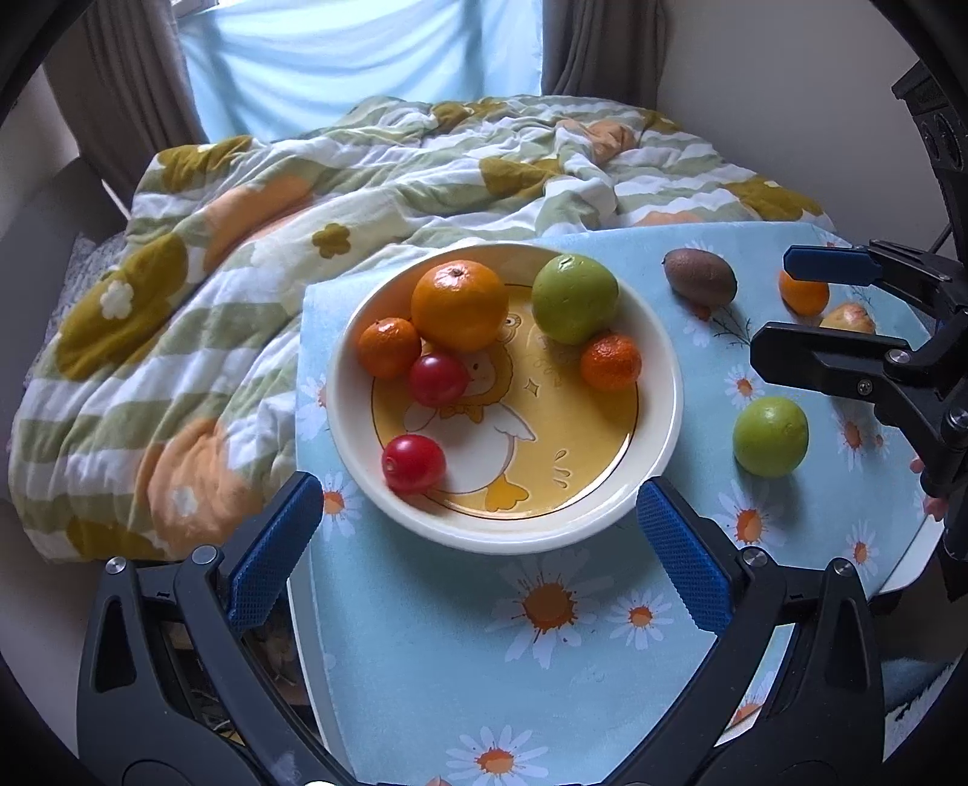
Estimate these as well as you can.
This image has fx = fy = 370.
Prompt: Is the right half of the image free of the part of the bowl at (659, 387)?
Response: no

Prompt: Should the operator aim the camera further left or right to frame the bowl at (659, 387) in the middle?
Response: right

